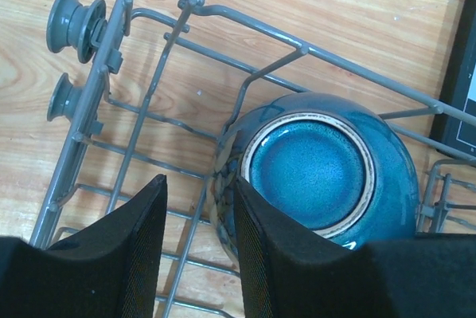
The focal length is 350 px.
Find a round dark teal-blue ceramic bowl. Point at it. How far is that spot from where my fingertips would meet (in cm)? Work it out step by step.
Where the fingertips would meet: pixel (198, 183), depth ≈ 14.9 cm
Round dark teal-blue ceramic bowl: pixel (319, 155), depth ≈ 15.8 cm
Forward = object depth − fingertip depth = 15.8 − 14.9 = 0.9 cm
Right of the fingertips ≈ 5.6 cm
Down from the fingertips ≈ -1.2 cm
Distance = √(forward² + right² + down²) = √(0.9² + 5.6² + (-1.2)²) = 5.8 cm
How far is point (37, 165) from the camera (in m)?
0.22
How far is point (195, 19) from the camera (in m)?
0.24
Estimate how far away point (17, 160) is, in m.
0.22
